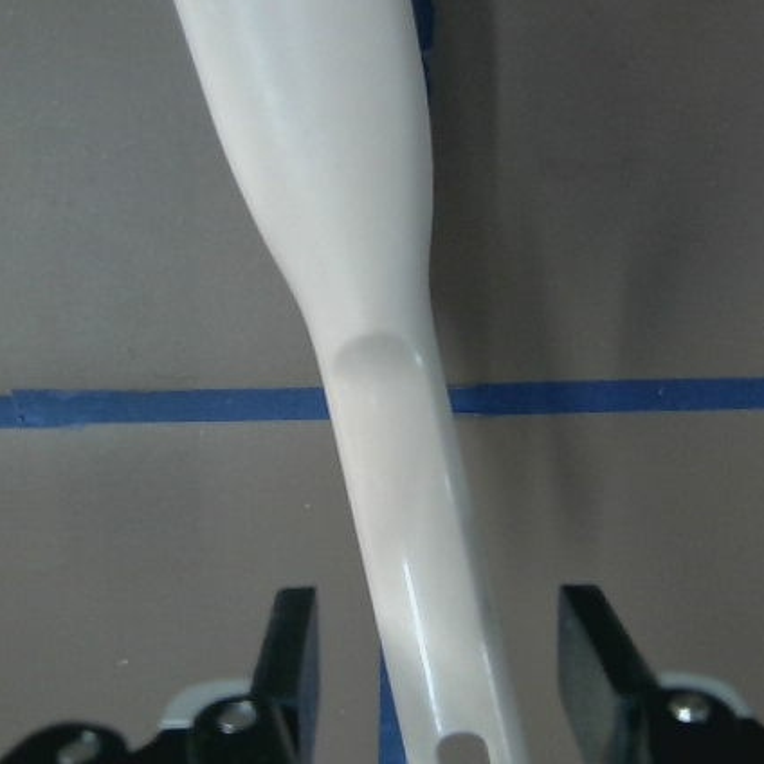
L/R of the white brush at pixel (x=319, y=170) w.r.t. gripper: Left
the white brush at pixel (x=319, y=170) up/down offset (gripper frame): Up 8.8 cm
